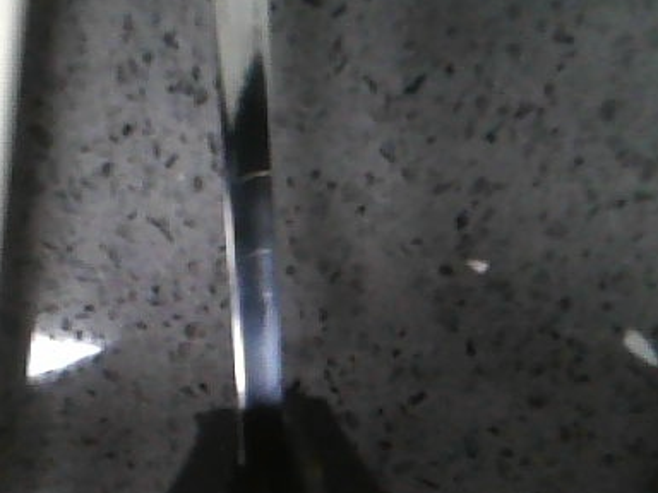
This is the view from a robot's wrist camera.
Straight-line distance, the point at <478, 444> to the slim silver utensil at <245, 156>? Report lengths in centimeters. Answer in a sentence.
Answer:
A straight line from the point at <478, 444> to the slim silver utensil at <245, 156> would be 6.5 cm long.
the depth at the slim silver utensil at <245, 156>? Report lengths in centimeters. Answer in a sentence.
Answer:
The camera sees the slim silver utensil at <245, 156> at a depth of 11.6 cm.
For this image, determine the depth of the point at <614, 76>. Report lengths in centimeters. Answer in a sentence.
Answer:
Seen from the camera, the point at <614, 76> lies at a depth of 14.1 cm.
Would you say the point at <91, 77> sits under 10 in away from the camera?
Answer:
Yep.
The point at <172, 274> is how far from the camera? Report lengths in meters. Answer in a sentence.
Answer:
In camera coordinates, the point at <172, 274> has a depth of 0.138 m.
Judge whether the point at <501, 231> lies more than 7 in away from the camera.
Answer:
Nope.
